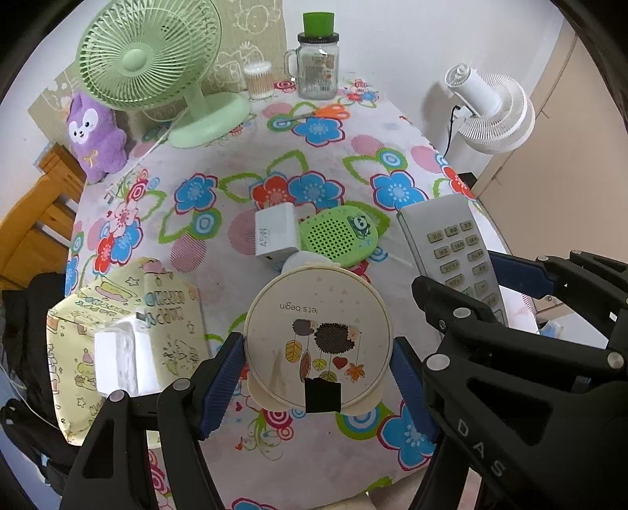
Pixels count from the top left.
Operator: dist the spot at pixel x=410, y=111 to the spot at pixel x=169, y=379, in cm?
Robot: It comes to 89.0 cm.
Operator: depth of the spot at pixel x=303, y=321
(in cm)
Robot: It's 11.3 cm away.
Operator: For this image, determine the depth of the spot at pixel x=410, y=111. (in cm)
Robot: The camera is 62.3 cm from the spot at pixel x=410, y=111.
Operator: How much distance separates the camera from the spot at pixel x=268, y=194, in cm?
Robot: Approximately 30.0 cm.
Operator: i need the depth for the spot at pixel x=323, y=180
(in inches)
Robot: Around 12.0 in.
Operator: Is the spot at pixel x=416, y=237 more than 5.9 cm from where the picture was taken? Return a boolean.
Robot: true
